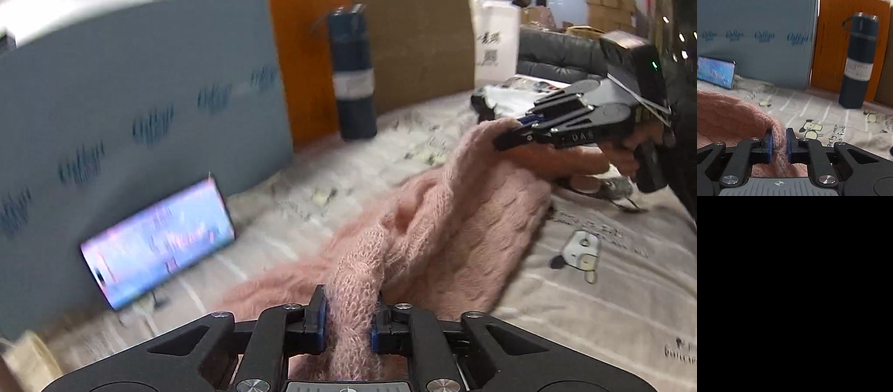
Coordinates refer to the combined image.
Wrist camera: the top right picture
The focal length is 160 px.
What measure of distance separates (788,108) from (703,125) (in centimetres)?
19.8

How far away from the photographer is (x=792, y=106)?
1.159ft

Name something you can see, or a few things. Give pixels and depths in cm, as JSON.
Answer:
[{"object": "dark flask", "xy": [858, 60], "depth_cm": 32.2}, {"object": "lit-up phone", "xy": [715, 72], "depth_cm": 39.8}, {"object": "blue panel", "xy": [748, 34], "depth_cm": 38.1}, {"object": "printed sheet", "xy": [827, 113], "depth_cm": 34.2}]

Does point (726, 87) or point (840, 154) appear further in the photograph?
point (726, 87)

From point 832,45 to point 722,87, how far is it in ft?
0.997

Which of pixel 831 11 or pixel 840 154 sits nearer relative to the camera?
pixel 840 154

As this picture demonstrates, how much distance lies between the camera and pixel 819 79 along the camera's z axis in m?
0.448

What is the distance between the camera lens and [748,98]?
0.360m

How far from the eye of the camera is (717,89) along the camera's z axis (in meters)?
0.377

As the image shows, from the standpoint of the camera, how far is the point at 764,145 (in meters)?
0.095

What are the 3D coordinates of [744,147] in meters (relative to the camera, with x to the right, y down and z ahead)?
(-0.027, 0.027, 0.083)

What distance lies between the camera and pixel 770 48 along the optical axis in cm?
39.3

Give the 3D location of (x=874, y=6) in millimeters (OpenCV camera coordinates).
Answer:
(198, -215, 319)

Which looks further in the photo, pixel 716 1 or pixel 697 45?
pixel 697 45

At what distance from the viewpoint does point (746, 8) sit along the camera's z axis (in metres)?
0.354

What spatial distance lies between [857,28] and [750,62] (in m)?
0.276

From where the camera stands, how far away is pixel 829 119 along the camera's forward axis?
12.57 inches

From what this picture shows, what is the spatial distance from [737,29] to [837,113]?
0.317 m
